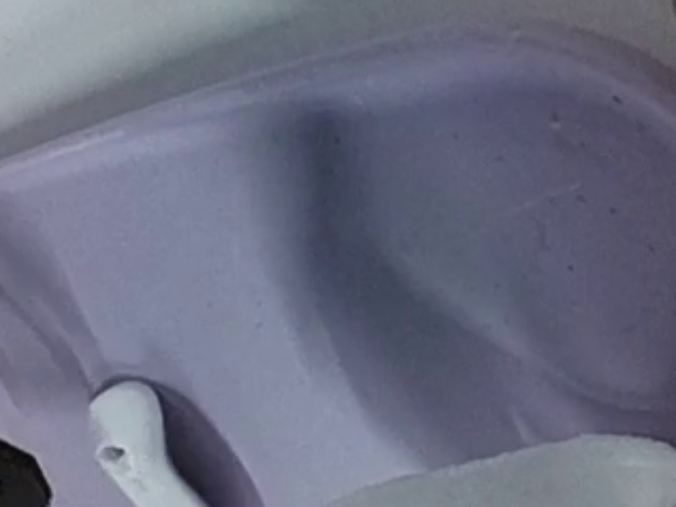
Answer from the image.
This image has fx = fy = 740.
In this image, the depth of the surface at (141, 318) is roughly 16 cm.
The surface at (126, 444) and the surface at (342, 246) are 10 cm apart.
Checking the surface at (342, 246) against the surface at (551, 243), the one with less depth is the surface at (551, 243).
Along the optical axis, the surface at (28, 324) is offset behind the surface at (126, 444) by 3 cm.
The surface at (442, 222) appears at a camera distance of 10 cm.
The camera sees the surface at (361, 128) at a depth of 10 cm.
